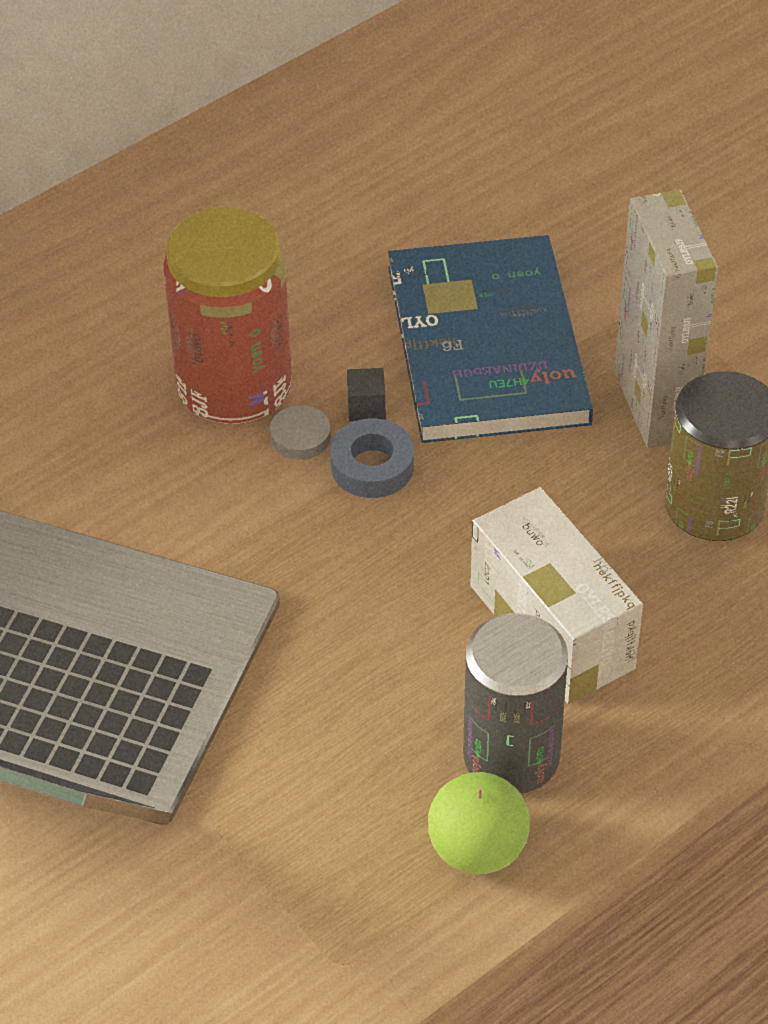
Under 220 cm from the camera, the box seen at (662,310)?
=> Yep.
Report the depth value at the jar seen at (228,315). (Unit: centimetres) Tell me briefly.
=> Around 178 cm.
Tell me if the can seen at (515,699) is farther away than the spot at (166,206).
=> Nope.
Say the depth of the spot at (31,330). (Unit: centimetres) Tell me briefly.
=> Roughly 195 cm from the viewpoint.
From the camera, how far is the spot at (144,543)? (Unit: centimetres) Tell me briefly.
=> 181 cm, roughly.
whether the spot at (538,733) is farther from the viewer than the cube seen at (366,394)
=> Nope.
